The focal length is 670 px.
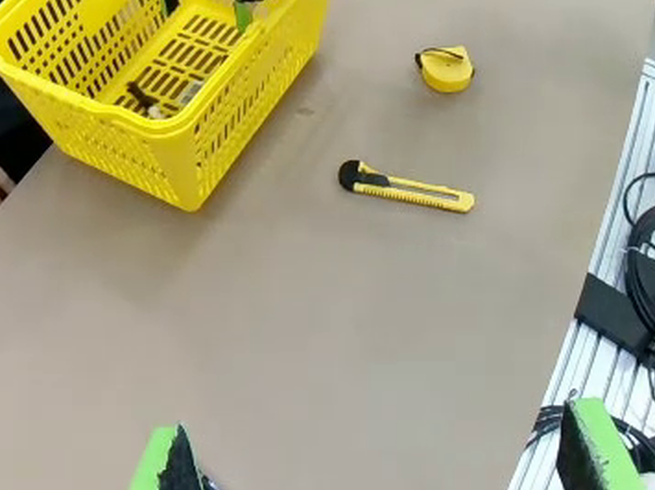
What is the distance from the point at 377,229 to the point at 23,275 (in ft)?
1.22

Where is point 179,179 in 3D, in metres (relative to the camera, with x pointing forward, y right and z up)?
(0.605, -0.136, 0.060)

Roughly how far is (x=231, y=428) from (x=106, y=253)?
8.84 inches

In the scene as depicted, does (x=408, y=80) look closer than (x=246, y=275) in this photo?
No

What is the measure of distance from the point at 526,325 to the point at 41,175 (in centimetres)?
54.2

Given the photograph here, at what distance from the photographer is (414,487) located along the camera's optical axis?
554mm

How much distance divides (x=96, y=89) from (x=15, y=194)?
0.15m

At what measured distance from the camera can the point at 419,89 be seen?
0.78 metres

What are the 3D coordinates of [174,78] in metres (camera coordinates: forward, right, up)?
(0.766, -0.183, 0.198)

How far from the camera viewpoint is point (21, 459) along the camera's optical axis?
1.812 feet

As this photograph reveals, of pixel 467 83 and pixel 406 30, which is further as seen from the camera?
pixel 406 30

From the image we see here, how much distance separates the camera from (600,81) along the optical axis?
794mm

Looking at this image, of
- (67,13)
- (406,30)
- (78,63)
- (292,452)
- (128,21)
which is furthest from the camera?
(406,30)

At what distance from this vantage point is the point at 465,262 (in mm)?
663

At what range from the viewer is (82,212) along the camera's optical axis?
2.231ft

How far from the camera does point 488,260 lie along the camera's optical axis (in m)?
0.66

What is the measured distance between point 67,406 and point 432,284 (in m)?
0.37

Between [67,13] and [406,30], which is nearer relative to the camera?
[67,13]

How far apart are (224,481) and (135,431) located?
0.09m

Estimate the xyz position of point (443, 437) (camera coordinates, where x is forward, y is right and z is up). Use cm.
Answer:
(57.6, 10.3, -17.3)

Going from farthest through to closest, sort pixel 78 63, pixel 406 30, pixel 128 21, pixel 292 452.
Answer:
1. pixel 406 30
2. pixel 128 21
3. pixel 78 63
4. pixel 292 452

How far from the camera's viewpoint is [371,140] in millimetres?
734

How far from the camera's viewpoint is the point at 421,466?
22.15 inches
